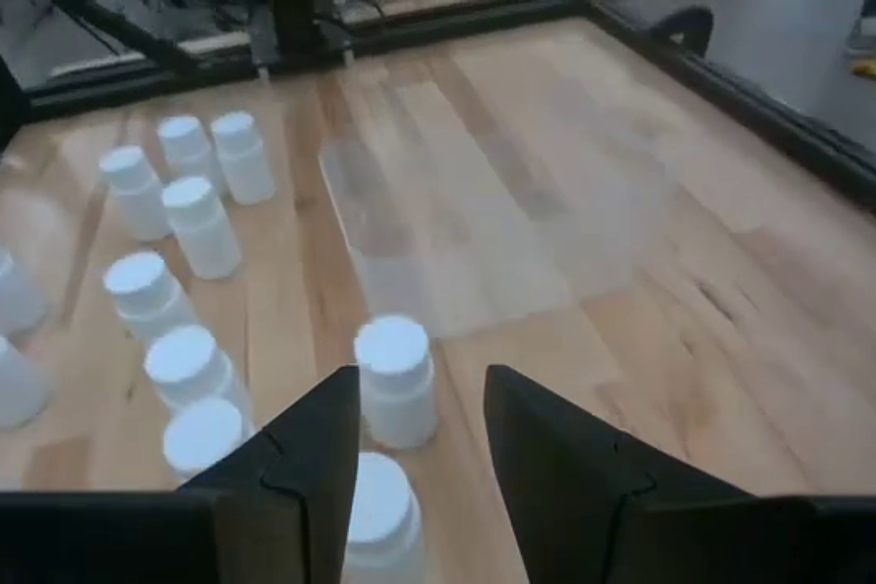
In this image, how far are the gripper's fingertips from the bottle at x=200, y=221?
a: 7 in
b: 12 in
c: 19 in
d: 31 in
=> b
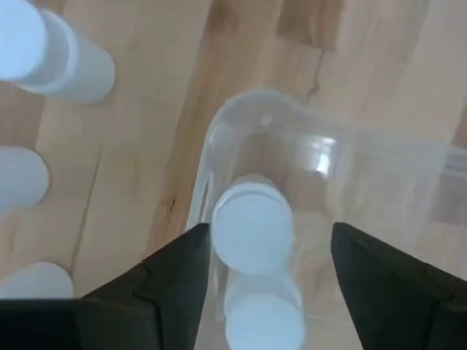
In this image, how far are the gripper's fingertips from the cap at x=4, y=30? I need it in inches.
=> 5 in.
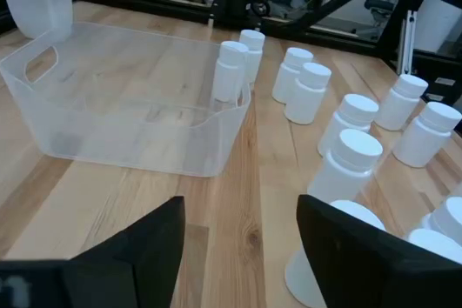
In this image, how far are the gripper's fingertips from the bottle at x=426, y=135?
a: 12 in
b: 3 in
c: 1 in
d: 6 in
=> a
